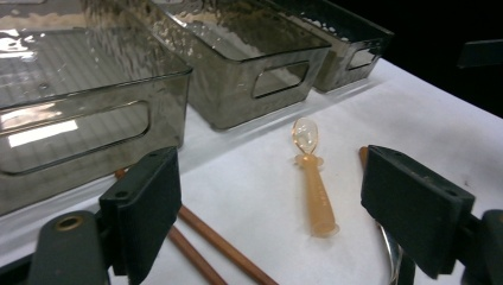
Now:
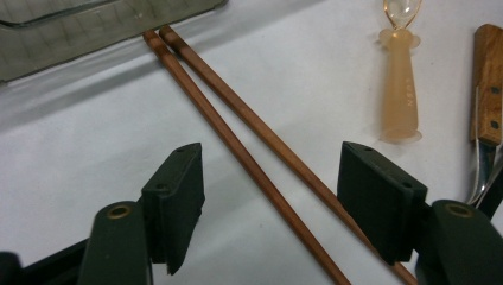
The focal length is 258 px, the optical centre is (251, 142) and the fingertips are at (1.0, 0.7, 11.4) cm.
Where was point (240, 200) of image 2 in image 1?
out of view
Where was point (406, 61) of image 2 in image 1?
[316, 174]
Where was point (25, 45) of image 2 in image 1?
[7, 190]
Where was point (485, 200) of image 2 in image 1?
[401, 275]
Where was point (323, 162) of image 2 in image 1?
[270, 260]
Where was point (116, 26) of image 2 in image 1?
[93, 168]
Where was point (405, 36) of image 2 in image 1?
[312, 158]
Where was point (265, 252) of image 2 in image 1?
out of view
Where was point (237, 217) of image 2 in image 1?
out of view
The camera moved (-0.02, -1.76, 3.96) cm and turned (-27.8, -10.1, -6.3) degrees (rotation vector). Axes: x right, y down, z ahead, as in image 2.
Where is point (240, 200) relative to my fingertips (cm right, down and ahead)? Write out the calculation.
In image 1: out of view, so can't triangulate
Depth ≈ 13.4 cm
Right of the camera = (x − centre x) × depth / focal length = (240 − 251) × 13.4 / 258 = -0.6 cm
Down from the camera = (y − centre y) × depth / focal length = (200 − 142) × 13.4 / 258 = 3.0 cm
From the fingertips = (right, down, depth) − fingertips = (-0.6, 3.0, 13.4) − (1.0, 0.7, 11.4) = (-1.6, 2.3, 2.0) cm
Between the fingers? no
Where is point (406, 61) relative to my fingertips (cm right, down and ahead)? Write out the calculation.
In image 1: (316, 174)
Lens distortion: small
With the camera's turn undone = (316, 174) rotated by (27.8, 10.1, 6.3) degrees = (376, 53)
Disparity in x = 376 − 406 = -30 px
Pixels from centre = 376 − 251 = 125 px
Depth = (focal length × move right − pixels from centre × move ahead) / disparity = (258 × (-0.02) − 125 × 3.96) / (-30) = (-5.16 − 495) / (-30) = -500.16 / (-30) = 16.7 cm
Right of the camera = (x − centre x) × depth / focal length = (406 − 251) × 16.7 / 258 = 10.0 cm
Down from the camera = (y − centre y) × depth / focal length = (61 − 142) × 16.7 / 258 = -5.2 cm
From the fingertips = (right, down, depth) − fingertips = (10.0, -5.2, 16.7) − (1.0, 0.7, 11.4) = (9.0, -5.9, 5.3) cm
Between the fingers? no
